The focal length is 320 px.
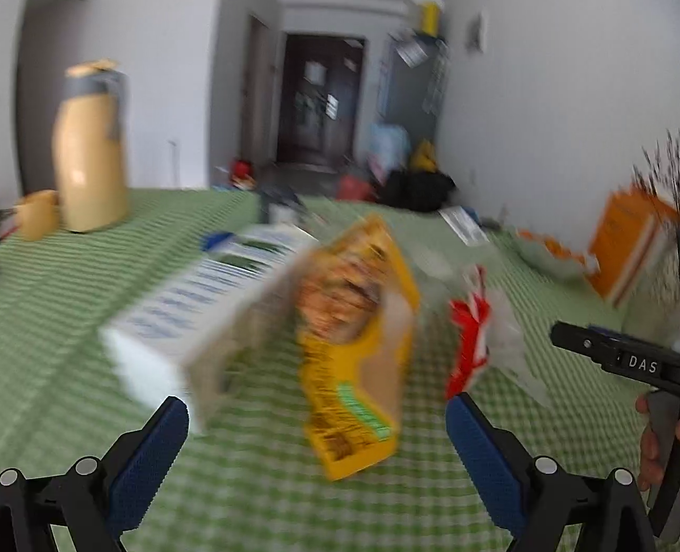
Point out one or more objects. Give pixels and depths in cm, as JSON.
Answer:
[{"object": "yellow snack box", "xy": [356, 343], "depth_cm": 19.0}, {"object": "long white carton", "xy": [198, 312], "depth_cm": 19.8}]

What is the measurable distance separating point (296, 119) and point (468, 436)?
17.691 feet

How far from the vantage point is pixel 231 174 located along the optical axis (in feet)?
10.424

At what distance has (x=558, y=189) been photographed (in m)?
1.092

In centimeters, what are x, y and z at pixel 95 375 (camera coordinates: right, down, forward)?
(-21.1, 8.2, 21.1)

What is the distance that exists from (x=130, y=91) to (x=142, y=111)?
27.2 cm

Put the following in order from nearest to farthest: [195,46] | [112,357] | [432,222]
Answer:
[112,357]
[432,222]
[195,46]

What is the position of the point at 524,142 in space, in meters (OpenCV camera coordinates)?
(0.958, -0.708, 1.375)

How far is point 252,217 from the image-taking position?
560mm

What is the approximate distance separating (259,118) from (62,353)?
465.0cm

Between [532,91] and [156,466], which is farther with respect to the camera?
[532,91]

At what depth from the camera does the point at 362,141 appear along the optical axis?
16.086ft

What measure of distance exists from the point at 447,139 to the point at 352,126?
2.485 metres

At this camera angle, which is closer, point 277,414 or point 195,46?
point 277,414

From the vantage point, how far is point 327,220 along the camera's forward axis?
592mm

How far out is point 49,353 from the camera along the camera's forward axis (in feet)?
0.704

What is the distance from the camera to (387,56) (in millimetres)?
2719

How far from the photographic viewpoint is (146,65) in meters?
2.144
